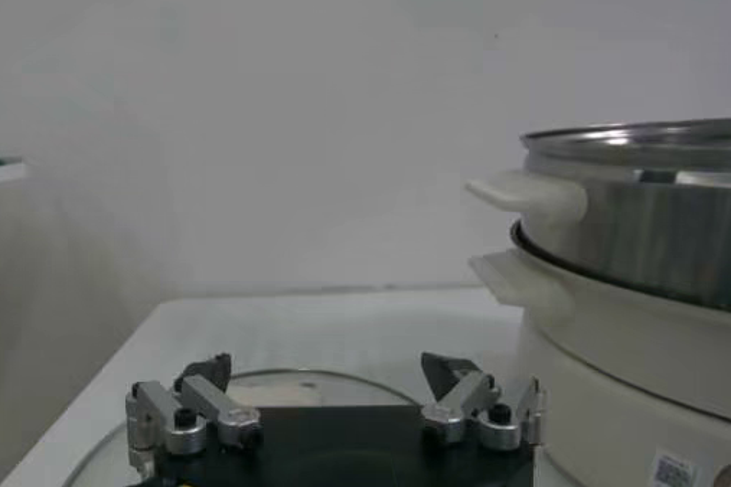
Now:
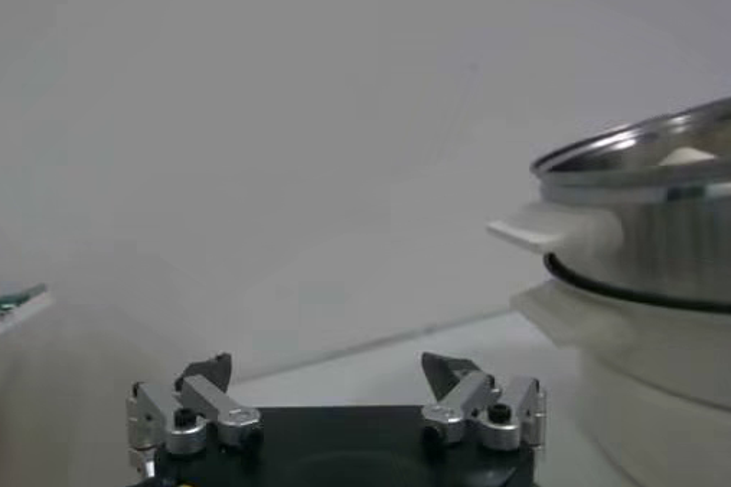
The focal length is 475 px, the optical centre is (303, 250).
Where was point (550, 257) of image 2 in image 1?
[516, 228]
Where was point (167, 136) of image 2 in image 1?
[176, 34]
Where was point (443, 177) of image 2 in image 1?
[439, 142]
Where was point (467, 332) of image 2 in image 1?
[425, 296]
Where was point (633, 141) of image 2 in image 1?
[625, 140]
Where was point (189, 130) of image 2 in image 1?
[199, 33]
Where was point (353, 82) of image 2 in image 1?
[375, 24]
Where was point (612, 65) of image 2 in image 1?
[630, 69]
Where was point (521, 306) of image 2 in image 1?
[476, 266]
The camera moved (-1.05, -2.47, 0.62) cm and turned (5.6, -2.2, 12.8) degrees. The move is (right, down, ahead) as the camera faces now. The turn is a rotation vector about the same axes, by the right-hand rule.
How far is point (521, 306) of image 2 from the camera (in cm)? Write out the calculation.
Match in image 1: (476, 266)
Lens distortion: small
With the camera's turn undone = (476, 266) rotated by (-5.6, 2.2, -12.8) degrees = (502, 271)
Disparity in y = 271 - 306 = -35 px
Pixels from centre = 271 - 250 = 21 px
Depth = (focal length × move down - pixels from centre × move ahead) / disparity = (475 × (-2.47) - 21 × 0.62) / (-35) = (-1173.25 - 13.02) / (-35) = -1186.27 / (-35) = 33.9 cm
